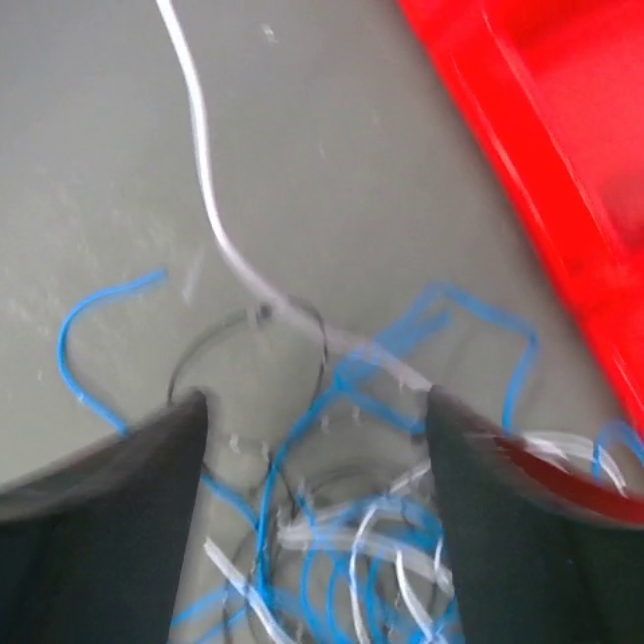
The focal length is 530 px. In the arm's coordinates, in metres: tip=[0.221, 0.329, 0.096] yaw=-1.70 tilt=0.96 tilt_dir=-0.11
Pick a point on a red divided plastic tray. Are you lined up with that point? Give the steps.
Red divided plastic tray: pixel (612, 110)
Where the gripper would land if lowered straight down: (325, 389)
Gap right in the picture ≈ 0.127 m
Gap up in the picture ≈ 0.123 m
Picture right, in the arm's axes = (cos(yaw), sin(yaw)) = (cos(-1.70), sin(-1.70)) = (-0.129, -0.992)
Picture up, in the arm's axes = (-sin(yaw), cos(yaw)) = (0.992, -0.129)
Move = gap right × picture right + gap up × picture up = 0.127 × (-0.129, -0.992) + 0.123 × (0.992, -0.129) = (0.106, -0.142) m
Target = tip + move = (0.221, 0.329) + (0.106, -0.142) = (0.327, 0.187) m
Distance to move = √(0.106² + (-0.142)²) = 0.177 m
Lined up (within 0.02 m)? 0.177 ≥ 0.02, so no
